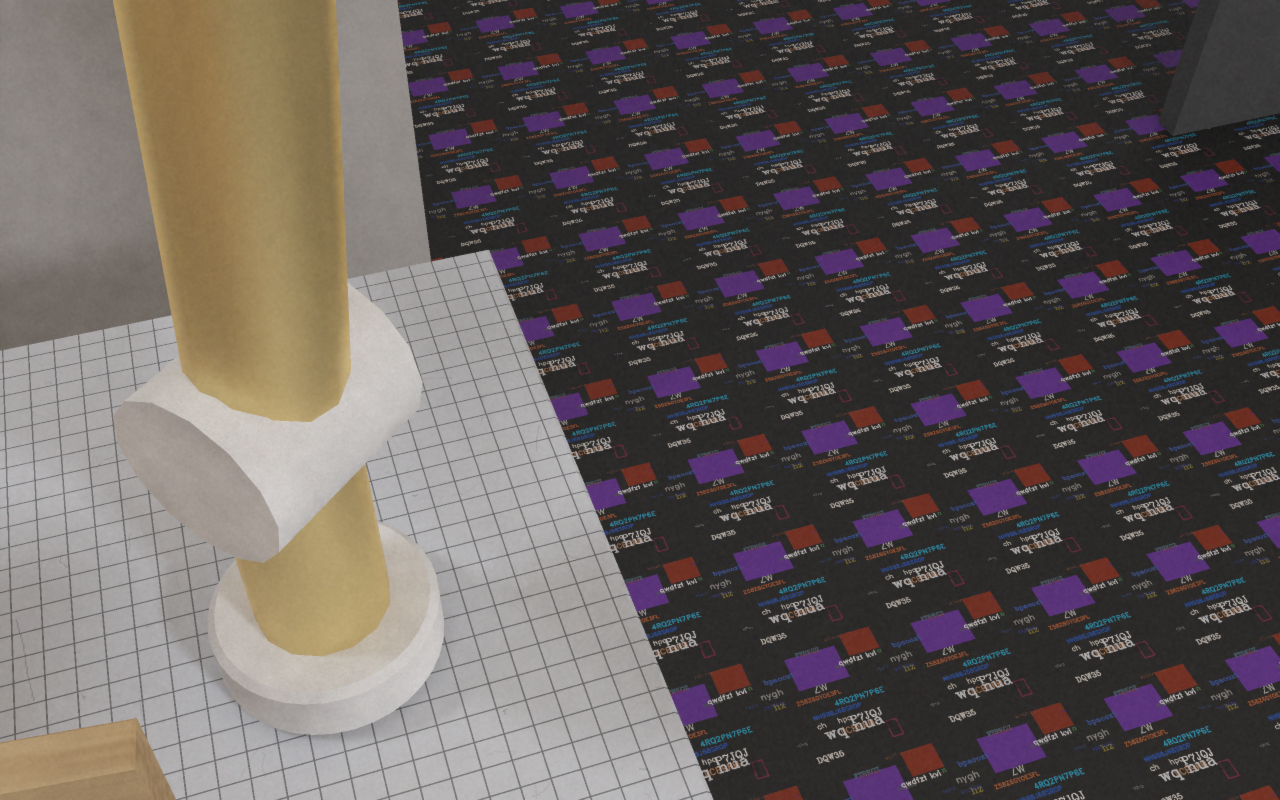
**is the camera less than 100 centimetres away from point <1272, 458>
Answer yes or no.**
No.

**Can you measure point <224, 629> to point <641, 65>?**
Approximately 184 centimetres.

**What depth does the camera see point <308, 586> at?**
60 centimetres or so.

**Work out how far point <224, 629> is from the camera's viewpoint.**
I'd say 65 centimetres.

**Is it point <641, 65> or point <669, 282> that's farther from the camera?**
Looks like point <641, 65>.

